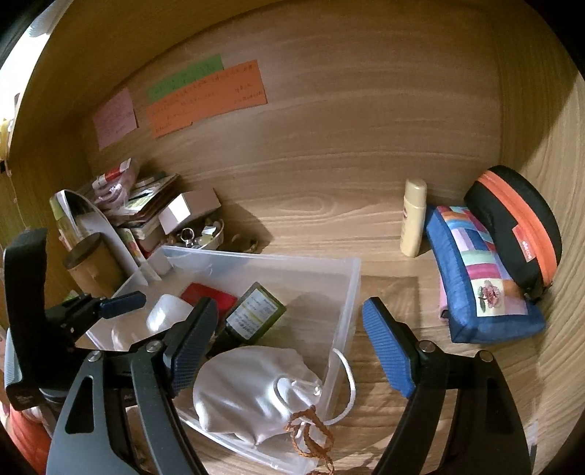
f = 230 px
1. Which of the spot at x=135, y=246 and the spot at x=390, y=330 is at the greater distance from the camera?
The spot at x=135, y=246
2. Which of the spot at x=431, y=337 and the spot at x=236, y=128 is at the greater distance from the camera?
The spot at x=236, y=128
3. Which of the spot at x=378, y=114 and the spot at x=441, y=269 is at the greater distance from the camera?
The spot at x=378, y=114
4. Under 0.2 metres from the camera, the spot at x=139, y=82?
No
